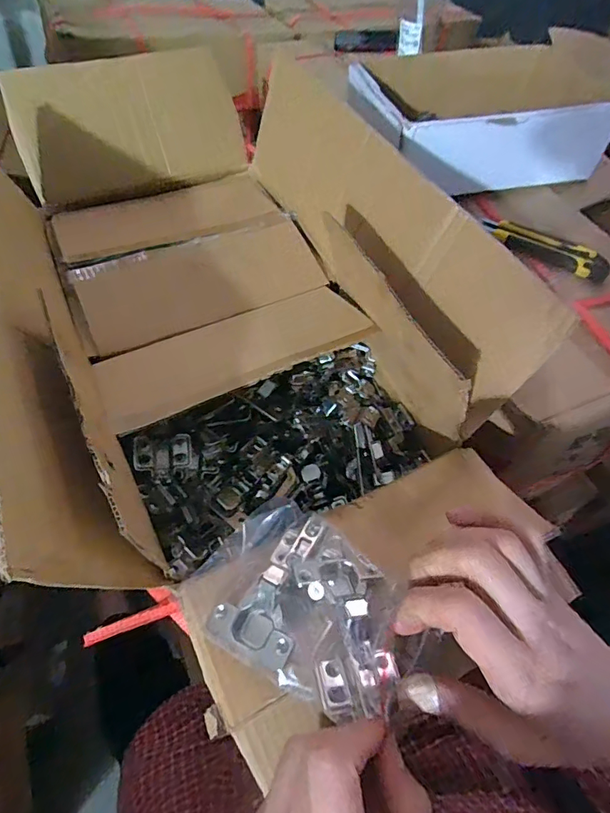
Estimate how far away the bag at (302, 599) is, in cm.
31.0
